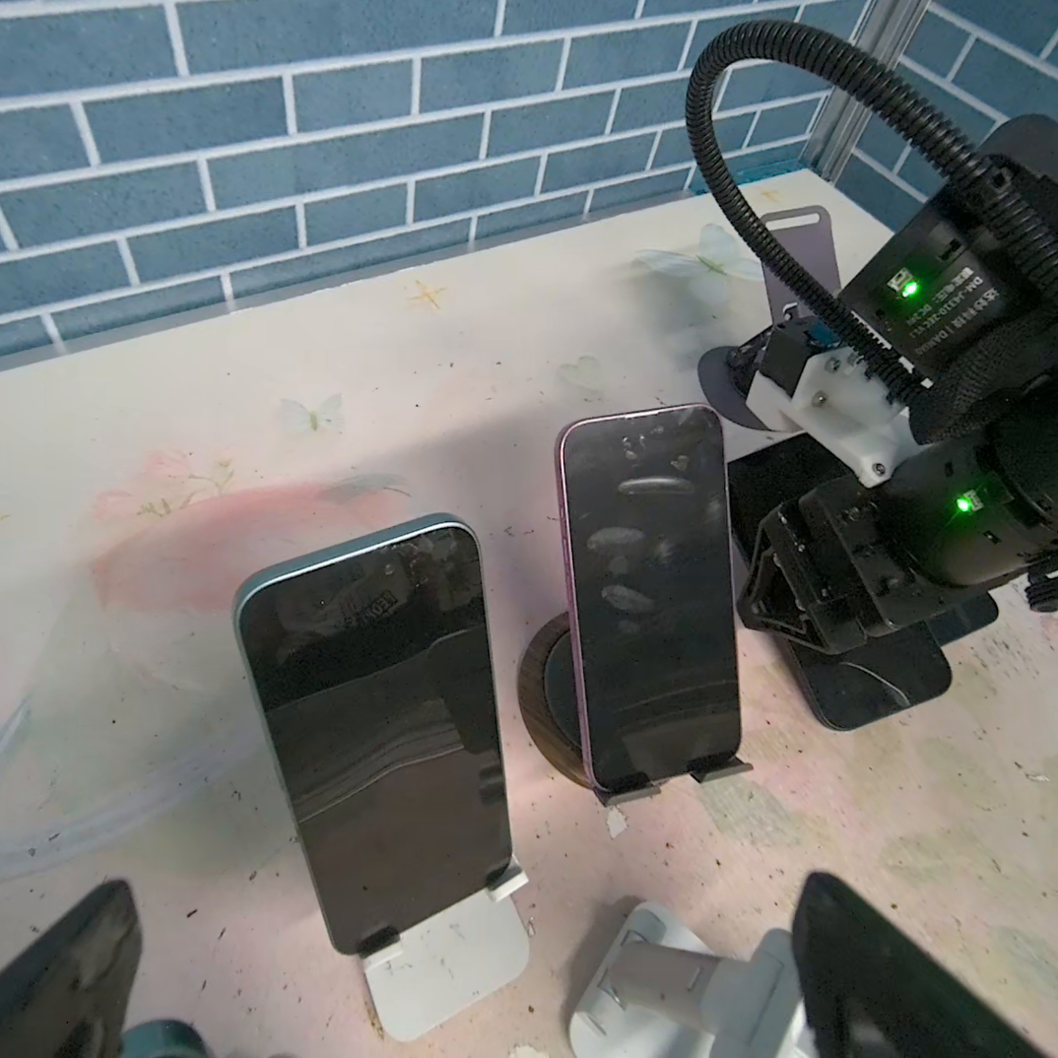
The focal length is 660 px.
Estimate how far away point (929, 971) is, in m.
0.072
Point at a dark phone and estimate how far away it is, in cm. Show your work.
Location: (639, 464)
Edge pixels: (637, 412), (663, 778)
Size in the image = sqrt((663 - 637)^2 + (778 - 412)^2) = 367 px
Real size: about 14.4 cm
Depth = focal length * real size / size in the image = 660 * 14.4 / 367 = 25.9 cm
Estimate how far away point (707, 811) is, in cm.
31.6
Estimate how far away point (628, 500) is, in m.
0.260
